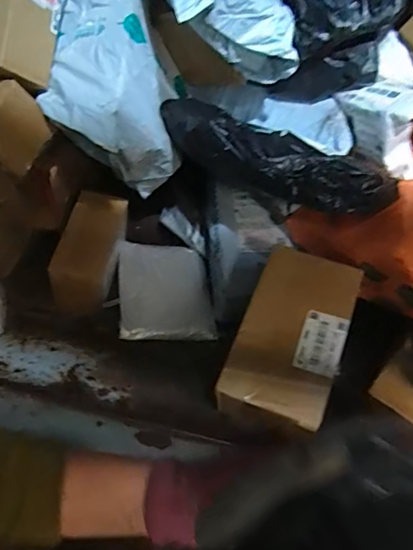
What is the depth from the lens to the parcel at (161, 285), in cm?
73.2
